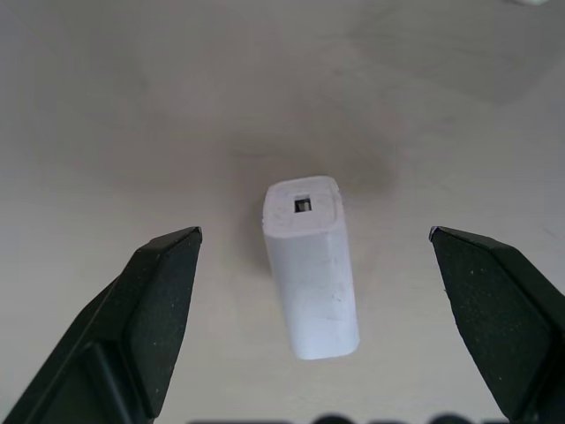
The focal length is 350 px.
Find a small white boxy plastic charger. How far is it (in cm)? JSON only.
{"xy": [305, 231], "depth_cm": 9.1}
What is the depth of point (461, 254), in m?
0.087
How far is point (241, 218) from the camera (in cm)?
12.2
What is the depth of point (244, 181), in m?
0.117
